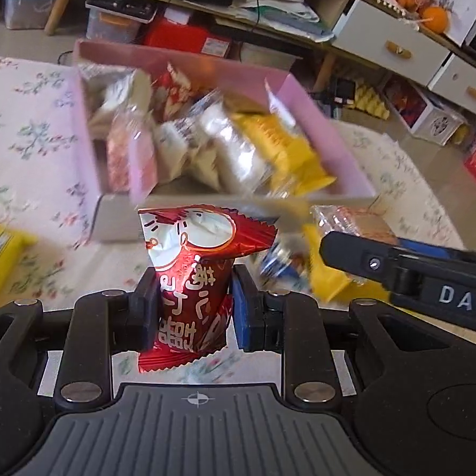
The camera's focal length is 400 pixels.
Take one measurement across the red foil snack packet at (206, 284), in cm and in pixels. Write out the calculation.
Actual size ~ 5.2 cm
Edges: (206, 356), (208, 205)
Apparent size = sqrt((208 - 206)**2 + (356 - 205)**2) = 151 px
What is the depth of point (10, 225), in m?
0.25
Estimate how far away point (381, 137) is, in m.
0.55
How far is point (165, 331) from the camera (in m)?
0.12
